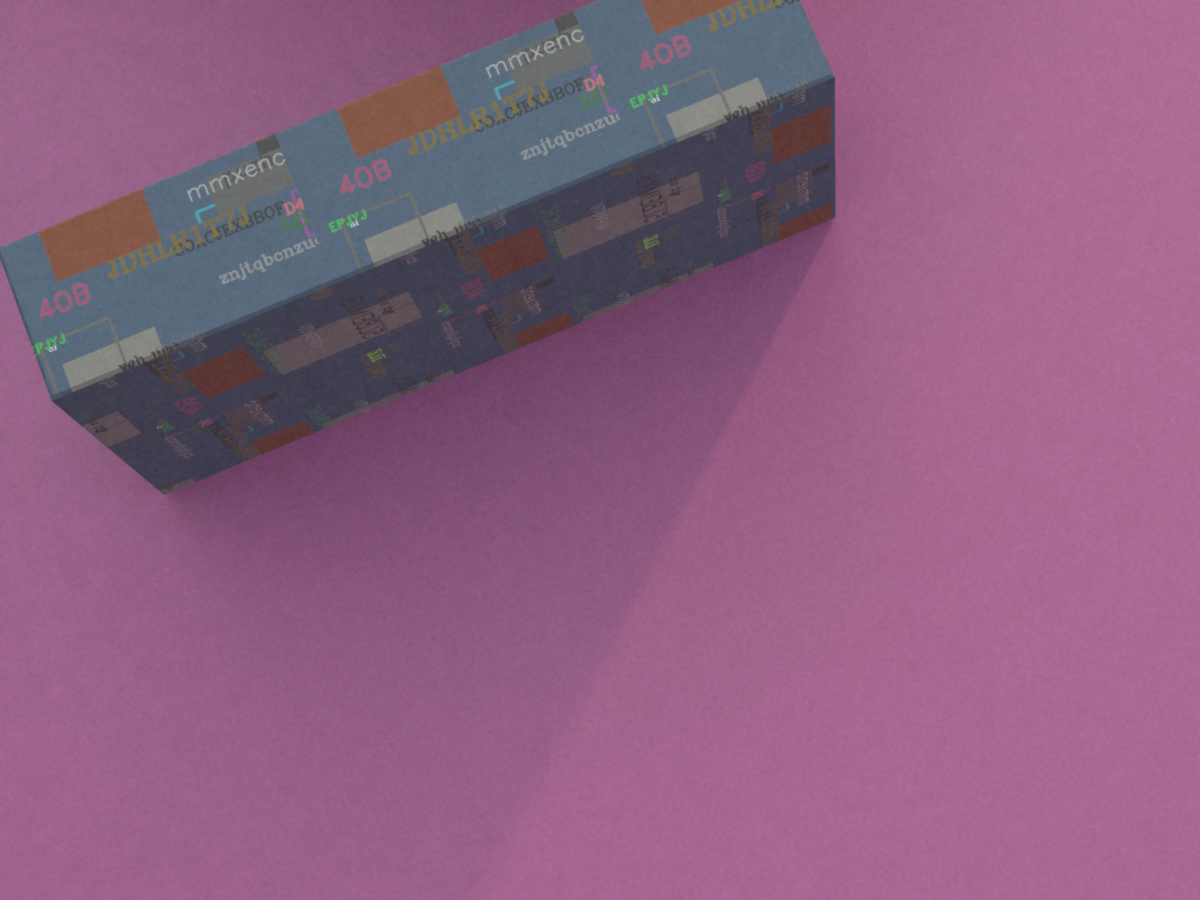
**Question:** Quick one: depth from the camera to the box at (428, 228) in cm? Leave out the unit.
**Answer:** 56.2

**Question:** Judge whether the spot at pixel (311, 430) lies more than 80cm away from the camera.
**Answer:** no

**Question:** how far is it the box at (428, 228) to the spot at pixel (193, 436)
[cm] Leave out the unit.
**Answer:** 9.4

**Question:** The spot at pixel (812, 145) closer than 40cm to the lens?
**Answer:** no

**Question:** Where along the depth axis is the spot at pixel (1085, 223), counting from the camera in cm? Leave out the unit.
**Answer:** 65.2

